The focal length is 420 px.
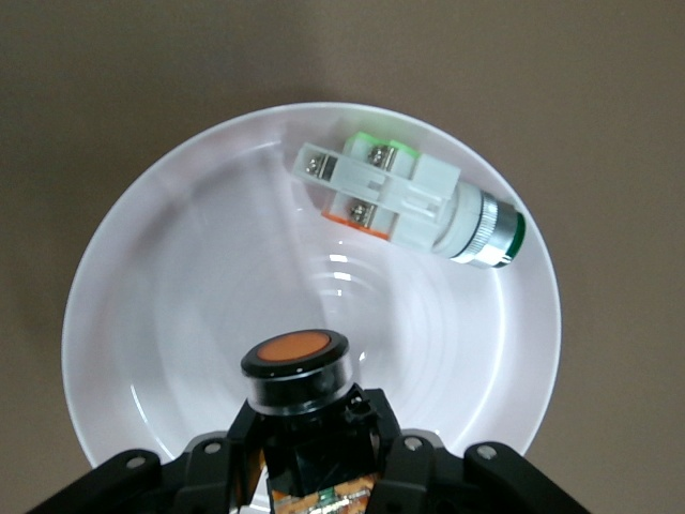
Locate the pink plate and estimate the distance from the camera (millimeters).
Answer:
(161, 300), 153 millimeters

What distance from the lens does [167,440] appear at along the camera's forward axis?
0.16 metres

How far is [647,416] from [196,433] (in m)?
0.21

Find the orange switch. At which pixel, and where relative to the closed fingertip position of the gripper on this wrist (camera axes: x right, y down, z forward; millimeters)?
[298, 365], offset (-3, -29, -44)

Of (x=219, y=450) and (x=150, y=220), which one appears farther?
(x=150, y=220)

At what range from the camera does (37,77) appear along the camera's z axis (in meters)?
0.14

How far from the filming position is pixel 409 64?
157 mm

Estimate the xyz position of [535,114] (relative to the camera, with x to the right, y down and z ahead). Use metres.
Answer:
(0.078, -0.059, 0.169)

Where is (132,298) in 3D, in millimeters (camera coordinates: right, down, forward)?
(-77, 14, 149)

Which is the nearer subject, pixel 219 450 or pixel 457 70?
pixel 219 450

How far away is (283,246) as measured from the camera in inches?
6.26

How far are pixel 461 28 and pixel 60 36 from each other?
0.14m

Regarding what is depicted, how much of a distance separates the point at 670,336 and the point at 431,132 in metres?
0.16

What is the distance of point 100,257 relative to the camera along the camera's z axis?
0.14 metres

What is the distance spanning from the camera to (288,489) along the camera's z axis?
0.393ft

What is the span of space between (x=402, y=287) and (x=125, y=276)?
0.10 meters

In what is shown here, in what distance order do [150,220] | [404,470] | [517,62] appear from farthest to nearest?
[517,62]
[150,220]
[404,470]

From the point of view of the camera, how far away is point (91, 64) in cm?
13.9

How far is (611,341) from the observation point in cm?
19.4
